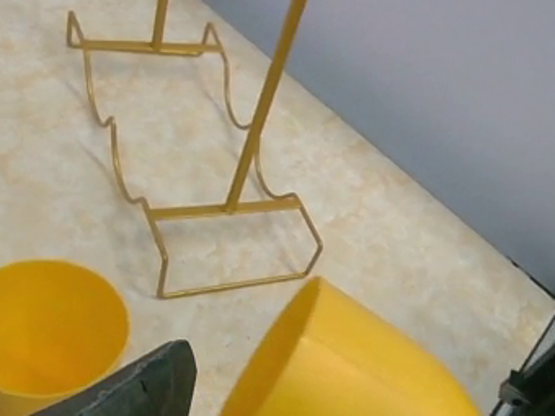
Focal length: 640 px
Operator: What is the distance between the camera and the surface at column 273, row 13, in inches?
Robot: 36.1 in
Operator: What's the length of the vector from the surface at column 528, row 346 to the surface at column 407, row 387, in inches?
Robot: 21.2 in
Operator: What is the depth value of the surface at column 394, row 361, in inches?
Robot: 7.8 in
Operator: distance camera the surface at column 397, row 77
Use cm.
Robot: 82.5 cm
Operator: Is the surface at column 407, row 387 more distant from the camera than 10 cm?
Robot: yes
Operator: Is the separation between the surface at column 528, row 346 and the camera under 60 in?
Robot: yes
